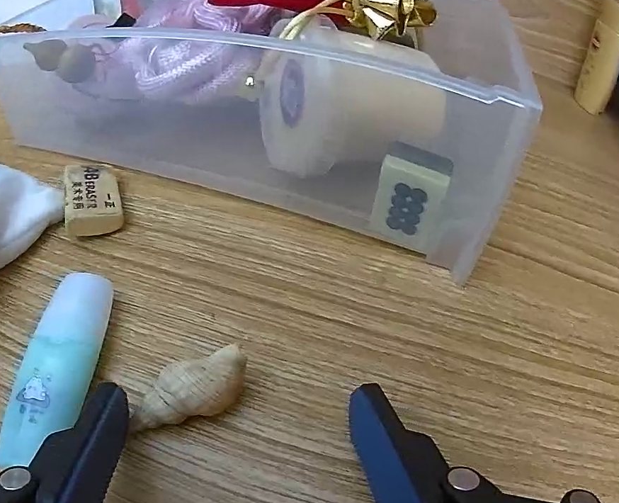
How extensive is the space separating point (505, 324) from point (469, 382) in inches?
1.23

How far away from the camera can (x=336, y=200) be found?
0.546 feet

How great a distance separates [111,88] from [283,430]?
149 millimetres

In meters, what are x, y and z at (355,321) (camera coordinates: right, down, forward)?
(0.016, 0.024, 0.148)

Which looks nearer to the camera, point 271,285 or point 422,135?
point 422,135

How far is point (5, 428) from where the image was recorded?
0.307 feet

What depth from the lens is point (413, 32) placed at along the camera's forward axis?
177 millimetres

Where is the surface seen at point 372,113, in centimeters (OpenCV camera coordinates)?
(2.1, -4.3, 13.3)

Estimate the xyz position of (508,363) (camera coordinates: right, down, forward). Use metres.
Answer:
(0.072, 0.038, 0.141)

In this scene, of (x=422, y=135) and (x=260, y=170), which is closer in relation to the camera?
(x=422, y=135)

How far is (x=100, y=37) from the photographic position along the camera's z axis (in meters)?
0.139

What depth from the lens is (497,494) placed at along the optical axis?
70 mm

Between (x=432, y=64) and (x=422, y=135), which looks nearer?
(x=422, y=135)

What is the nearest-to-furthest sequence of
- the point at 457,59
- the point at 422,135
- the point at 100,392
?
1. the point at 100,392
2. the point at 422,135
3. the point at 457,59

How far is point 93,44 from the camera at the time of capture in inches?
5.64

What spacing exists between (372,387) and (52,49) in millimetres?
181

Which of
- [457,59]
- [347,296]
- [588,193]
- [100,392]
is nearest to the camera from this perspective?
[100,392]

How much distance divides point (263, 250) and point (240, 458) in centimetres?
8.1

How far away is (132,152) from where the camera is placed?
18.8 cm

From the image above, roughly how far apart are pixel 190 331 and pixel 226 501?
5.8 centimetres

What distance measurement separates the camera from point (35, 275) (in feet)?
0.488

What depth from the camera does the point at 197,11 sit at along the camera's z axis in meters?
0.207

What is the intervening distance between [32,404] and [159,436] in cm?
3.9
